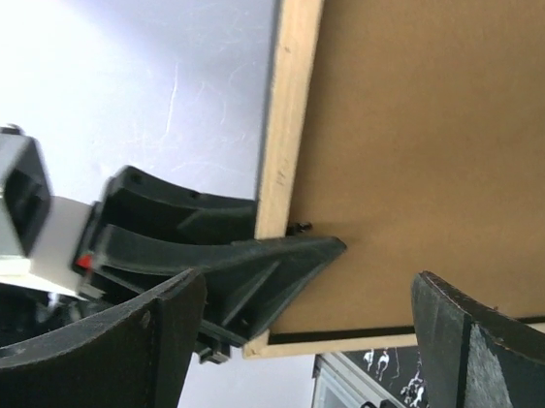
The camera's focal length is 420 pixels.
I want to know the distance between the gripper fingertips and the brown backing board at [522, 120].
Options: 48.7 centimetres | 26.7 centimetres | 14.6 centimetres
14.6 centimetres

